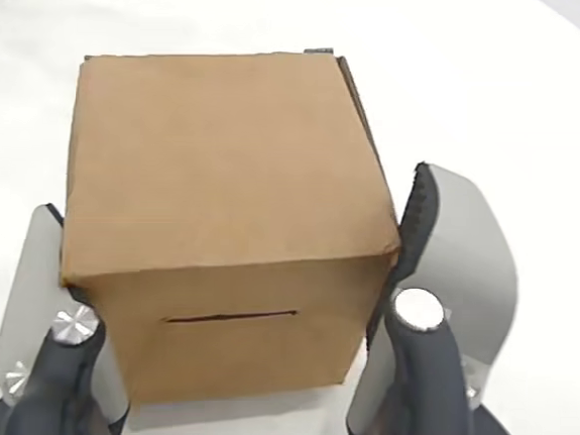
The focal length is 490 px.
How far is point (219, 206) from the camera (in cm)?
11.1
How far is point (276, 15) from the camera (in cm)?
31.5
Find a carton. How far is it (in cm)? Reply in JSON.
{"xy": [224, 193], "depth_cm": 11.3}
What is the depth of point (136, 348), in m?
0.120
